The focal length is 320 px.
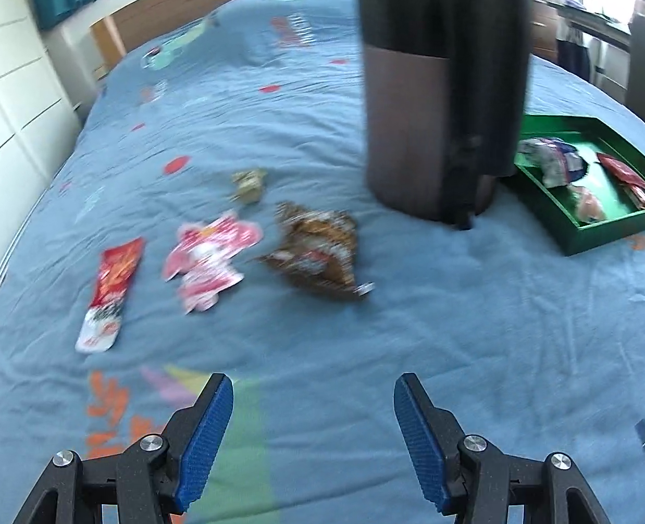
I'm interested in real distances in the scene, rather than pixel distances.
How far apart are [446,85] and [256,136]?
0.307 meters

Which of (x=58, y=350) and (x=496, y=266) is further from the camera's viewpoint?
(x=58, y=350)

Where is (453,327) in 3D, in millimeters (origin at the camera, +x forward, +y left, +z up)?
(206, -91, -43)

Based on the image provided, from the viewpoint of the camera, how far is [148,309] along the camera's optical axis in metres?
0.264

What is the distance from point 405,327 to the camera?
0.214 m

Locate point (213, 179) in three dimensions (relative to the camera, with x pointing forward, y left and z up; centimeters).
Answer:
(38.0, 13.6, 10.7)

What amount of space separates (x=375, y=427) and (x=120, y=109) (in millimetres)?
1259

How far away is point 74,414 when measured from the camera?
20.3 centimetres

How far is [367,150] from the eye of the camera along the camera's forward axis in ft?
1.009

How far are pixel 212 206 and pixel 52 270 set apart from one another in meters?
0.283

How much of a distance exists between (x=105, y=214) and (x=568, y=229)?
0.572 meters

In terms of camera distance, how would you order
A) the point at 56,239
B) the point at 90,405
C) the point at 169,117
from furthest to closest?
the point at 169,117 > the point at 56,239 > the point at 90,405

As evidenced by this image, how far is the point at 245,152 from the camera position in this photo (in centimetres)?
40.5

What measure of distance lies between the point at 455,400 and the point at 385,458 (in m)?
0.056

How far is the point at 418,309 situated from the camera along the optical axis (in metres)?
0.221

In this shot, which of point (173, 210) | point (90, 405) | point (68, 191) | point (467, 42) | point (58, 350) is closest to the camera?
point (467, 42)

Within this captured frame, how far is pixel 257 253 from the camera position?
28.0 centimetres

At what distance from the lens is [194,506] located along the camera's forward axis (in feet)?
0.495

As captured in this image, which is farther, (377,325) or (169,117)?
(169,117)

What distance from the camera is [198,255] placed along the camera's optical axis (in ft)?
0.925

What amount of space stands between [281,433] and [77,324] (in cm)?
26.3

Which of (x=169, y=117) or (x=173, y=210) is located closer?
(x=173, y=210)

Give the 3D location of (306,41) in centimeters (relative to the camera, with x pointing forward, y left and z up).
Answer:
(86.7, 4.3, 72.6)
